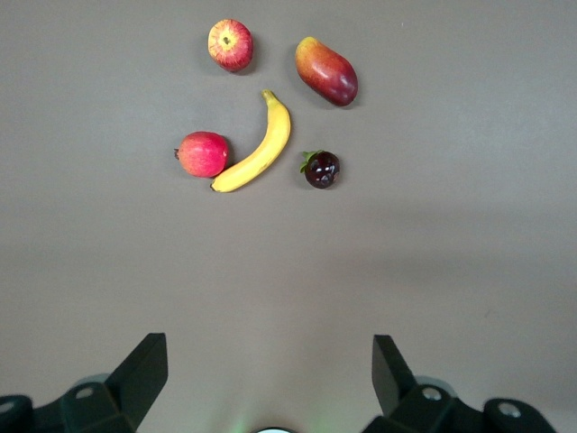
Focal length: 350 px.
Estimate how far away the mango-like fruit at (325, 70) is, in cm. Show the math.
Physical span ≈ 11.7 cm
Endpoints: (296, 49), (356, 94)
Span in the image = sqrt((356 - 296)^2 + (94 - 49)^2) = 75 px
Depth = focal length * physical span / span in the image = 350 * 11.7 / 75 = 54.6 cm
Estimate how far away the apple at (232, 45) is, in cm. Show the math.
Physical span ≈ 6.8 cm
Endpoints: (207, 45), (252, 45)
Span in the image = 252 - 207 = 45 px
Depth = focal length * physical span / span in the image = 350 * 6.8 / 45 = 52.9 cm
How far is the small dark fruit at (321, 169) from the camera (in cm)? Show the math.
Physical span ≈ 6.5 cm
Endpoints: (300, 169), (339, 169)
Span in the image = 339 - 300 = 39 px
Depth = focal length * physical span / span in the image = 350 * 6.5 / 39 = 58.3 cm
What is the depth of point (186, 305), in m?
0.669
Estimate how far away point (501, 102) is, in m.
0.576
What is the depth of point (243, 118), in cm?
60.4
